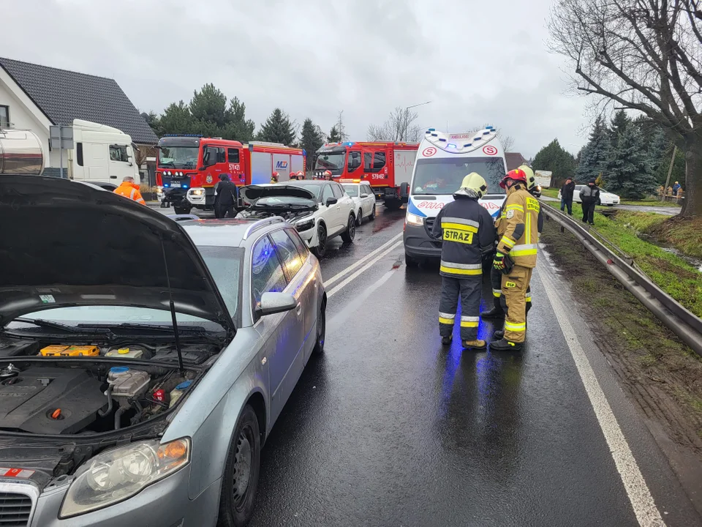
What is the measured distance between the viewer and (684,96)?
700 inches

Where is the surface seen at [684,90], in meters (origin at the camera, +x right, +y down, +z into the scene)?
(11.64, -6.04, 17.77)

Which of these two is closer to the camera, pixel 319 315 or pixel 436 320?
pixel 319 315

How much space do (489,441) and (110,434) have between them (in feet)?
8.49

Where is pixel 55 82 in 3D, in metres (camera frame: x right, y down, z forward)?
(-17.93, -11.00, 30.91)

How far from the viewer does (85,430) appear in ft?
8.68

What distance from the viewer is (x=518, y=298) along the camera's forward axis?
5.46 metres

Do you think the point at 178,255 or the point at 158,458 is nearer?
the point at 158,458

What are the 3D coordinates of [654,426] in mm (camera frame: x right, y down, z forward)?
(2361, 1264, 3951)

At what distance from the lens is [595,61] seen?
20.3 metres

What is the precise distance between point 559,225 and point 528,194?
14443 mm

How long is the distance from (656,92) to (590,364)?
1801 cm

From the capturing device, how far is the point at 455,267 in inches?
216

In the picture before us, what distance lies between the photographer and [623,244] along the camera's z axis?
44.2ft

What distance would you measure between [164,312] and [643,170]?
45.8 metres

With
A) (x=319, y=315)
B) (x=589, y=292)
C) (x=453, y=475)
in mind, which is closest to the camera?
(x=453, y=475)

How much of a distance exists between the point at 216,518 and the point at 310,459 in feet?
3.68

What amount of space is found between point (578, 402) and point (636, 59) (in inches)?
749

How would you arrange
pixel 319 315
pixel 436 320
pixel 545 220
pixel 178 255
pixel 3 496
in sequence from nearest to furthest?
pixel 3 496
pixel 178 255
pixel 319 315
pixel 436 320
pixel 545 220

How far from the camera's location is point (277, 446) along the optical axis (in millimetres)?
3604

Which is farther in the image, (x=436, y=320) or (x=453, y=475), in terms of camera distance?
(x=436, y=320)

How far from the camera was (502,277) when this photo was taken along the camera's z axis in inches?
222

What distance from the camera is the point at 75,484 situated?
6.68 feet
